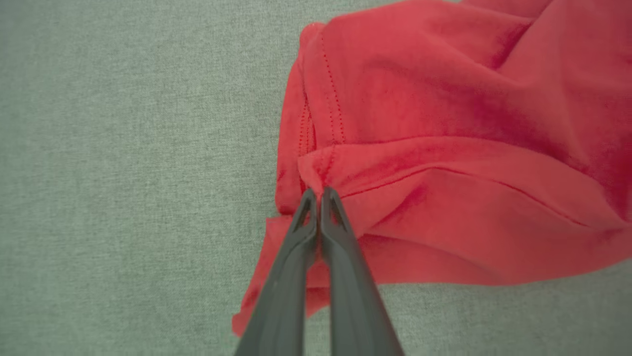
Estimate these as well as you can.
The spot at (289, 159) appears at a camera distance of 12.8 centimeters.
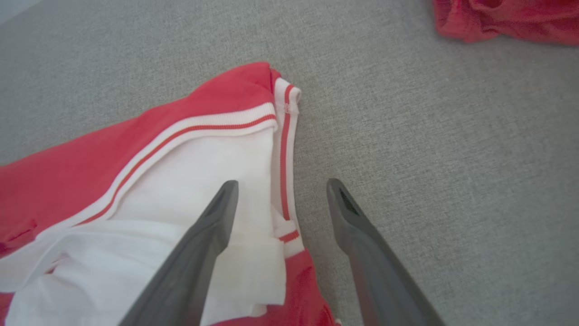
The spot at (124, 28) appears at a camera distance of 18.4 centimeters.
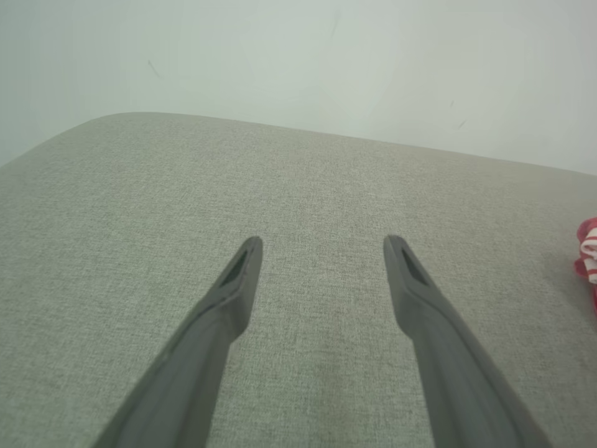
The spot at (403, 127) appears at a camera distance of 59.2 centimeters.
